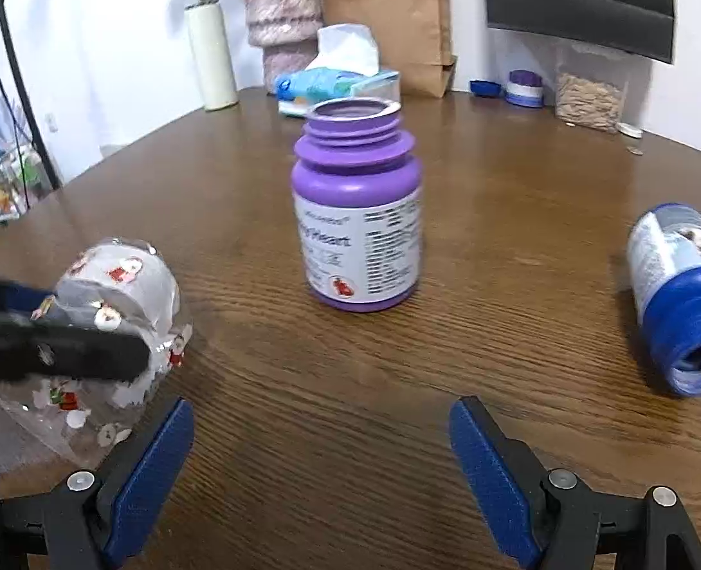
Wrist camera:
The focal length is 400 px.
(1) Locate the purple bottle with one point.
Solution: (357, 216)
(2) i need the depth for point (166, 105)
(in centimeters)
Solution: Somewhere near 90.6 cm.
